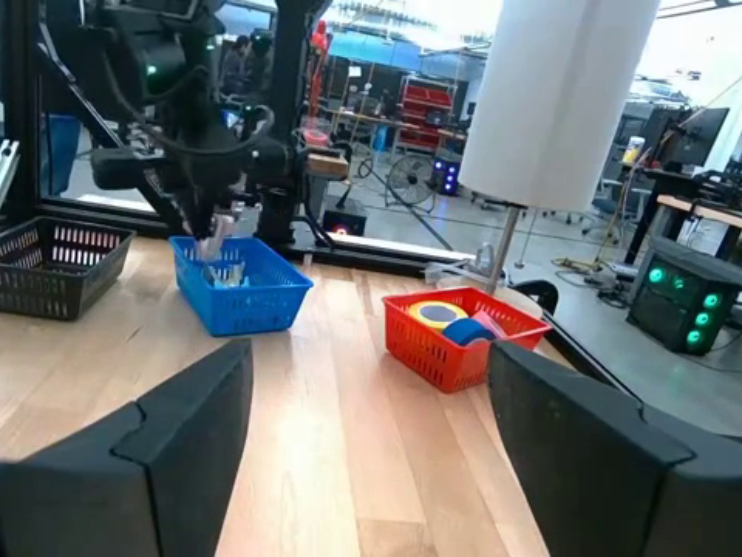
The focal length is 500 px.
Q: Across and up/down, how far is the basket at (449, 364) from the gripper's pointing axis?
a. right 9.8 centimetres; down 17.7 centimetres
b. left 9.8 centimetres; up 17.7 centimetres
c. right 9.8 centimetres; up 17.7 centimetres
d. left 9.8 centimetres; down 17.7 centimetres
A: a. right 9.8 centimetres; down 17.7 centimetres
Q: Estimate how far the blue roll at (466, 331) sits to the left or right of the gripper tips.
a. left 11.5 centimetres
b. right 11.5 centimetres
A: b. right 11.5 centimetres
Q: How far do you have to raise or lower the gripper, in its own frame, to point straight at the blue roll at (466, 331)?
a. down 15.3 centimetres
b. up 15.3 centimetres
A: a. down 15.3 centimetres
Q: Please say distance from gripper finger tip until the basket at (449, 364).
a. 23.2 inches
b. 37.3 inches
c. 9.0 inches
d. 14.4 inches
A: d. 14.4 inches
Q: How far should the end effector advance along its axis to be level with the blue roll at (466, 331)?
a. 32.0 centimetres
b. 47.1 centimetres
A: a. 32.0 centimetres
